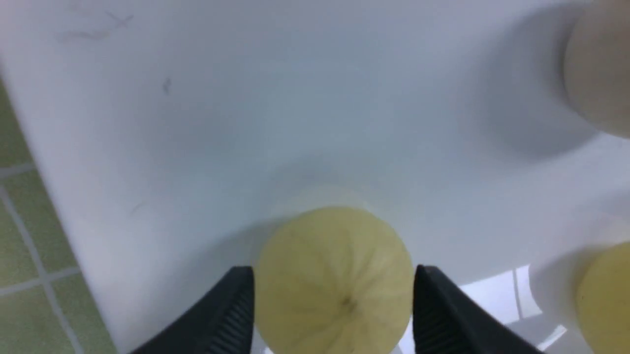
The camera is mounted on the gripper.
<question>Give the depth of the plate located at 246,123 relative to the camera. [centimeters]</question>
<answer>About 15.8 centimeters</answer>
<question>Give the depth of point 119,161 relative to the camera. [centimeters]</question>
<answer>About 14.8 centimeters</answer>
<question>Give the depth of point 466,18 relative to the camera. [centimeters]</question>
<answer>About 16.3 centimeters</answer>
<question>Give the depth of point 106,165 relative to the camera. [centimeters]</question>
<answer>About 14.5 centimeters</answer>
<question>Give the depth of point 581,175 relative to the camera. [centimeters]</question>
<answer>About 18.6 centimeters</answer>
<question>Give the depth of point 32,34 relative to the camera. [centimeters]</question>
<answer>About 12.6 centimeters</answer>
